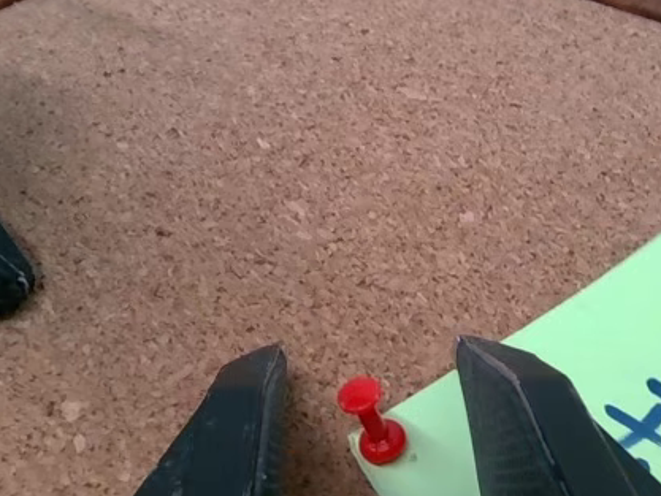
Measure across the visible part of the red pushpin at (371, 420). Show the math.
True size ≈ 1.4 cm
Edges: (351, 379), (392, 461)
Size in pixels = √((392 − 351)² + (461 − 379)²) = 92 px
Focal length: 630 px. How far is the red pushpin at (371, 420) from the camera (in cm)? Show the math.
Depth = focal length × true size ÷ size in pixels = 630 × 1.4 ÷ 92 = 9.6 cm
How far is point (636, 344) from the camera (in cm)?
10.7
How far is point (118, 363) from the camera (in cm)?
11.4
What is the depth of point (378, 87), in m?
0.162
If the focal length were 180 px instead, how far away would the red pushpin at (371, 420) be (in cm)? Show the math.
Depth = focal length × true size ÷ size in pixels = 180 × 1.4 ÷ 92 = 2.7 cm
